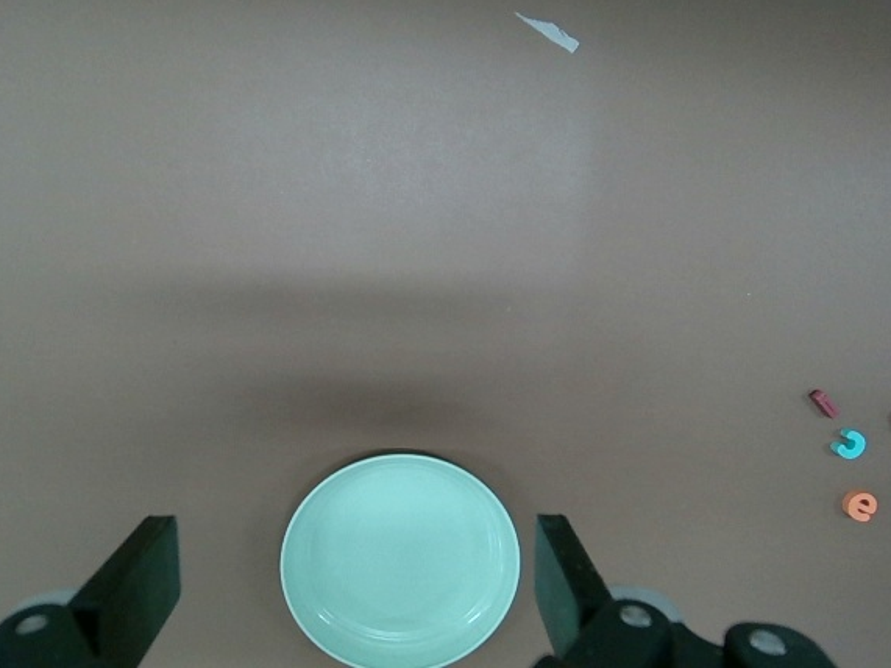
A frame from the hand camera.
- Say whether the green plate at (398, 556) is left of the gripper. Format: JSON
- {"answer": false}
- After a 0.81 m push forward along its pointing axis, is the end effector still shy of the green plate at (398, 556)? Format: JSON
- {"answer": false}
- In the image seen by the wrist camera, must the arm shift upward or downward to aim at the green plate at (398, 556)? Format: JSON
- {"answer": "down"}
